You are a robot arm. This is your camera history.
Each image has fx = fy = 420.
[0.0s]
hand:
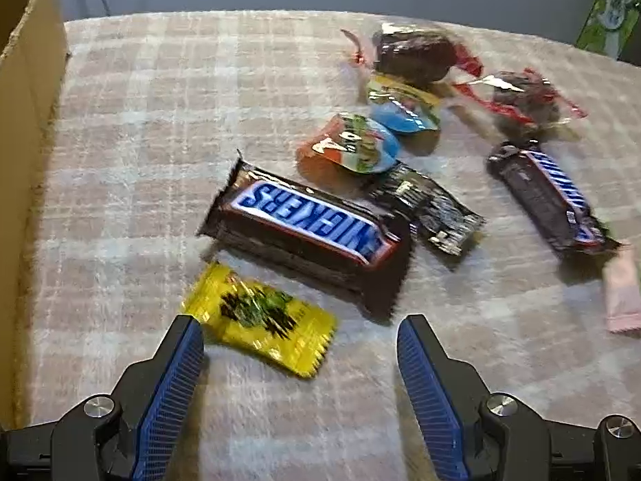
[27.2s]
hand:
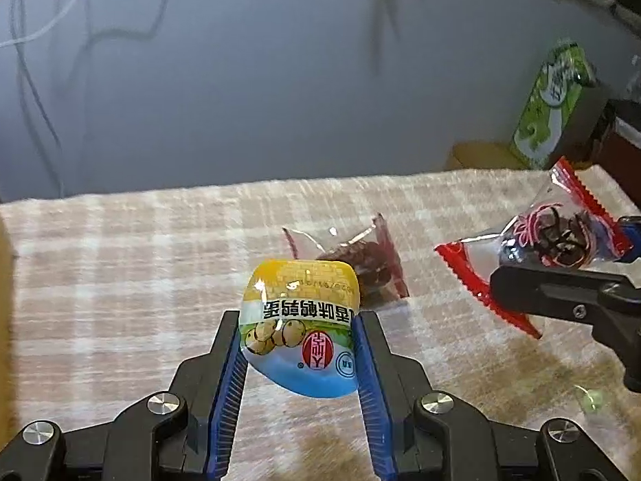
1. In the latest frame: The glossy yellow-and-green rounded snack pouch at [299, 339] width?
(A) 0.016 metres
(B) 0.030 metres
(B)
